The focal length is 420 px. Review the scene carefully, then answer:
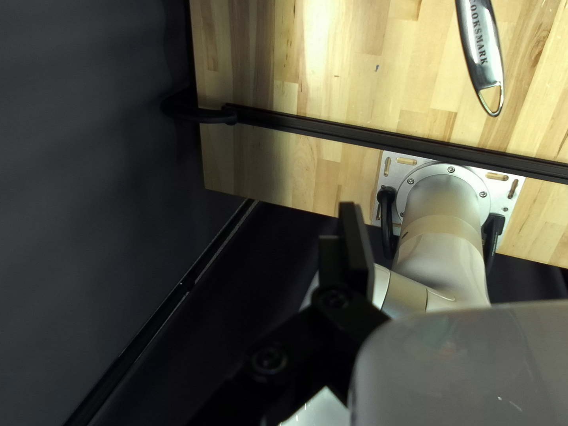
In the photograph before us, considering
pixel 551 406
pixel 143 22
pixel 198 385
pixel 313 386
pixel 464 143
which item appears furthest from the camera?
pixel 198 385

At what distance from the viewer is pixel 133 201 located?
2.180 ft

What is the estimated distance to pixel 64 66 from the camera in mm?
494

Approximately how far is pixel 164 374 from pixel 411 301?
1.826ft

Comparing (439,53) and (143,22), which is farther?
(143,22)

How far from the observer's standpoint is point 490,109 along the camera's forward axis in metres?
0.501

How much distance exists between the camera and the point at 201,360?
76.8 centimetres

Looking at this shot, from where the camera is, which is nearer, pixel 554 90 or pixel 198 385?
pixel 554 90

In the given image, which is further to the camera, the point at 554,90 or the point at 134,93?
the point at 134,93

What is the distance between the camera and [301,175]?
2.100 feet

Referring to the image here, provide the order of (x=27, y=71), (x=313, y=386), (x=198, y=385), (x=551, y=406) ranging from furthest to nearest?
(x=198, y=385) → (x=27, y=71) → (x=313, y=386) → (x=551, y=406)

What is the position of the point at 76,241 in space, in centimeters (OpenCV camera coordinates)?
(-27.1, 3.7, 56.5)

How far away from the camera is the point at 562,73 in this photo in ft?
1.496

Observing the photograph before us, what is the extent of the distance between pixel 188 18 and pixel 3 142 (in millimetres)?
293

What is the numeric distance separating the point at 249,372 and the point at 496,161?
0.520 meters

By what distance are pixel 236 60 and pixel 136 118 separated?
0.174 m

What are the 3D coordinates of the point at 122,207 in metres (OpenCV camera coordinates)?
(-0.241, -0.008, 0.642)

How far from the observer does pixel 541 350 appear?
6.7cm

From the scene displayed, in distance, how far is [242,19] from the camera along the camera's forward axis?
1.806ft

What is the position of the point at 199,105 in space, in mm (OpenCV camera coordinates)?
(-126, -161, 637)

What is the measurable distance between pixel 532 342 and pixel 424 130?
0.510 metres

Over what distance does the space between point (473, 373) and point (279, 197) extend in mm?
615

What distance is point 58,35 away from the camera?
1.573 feet
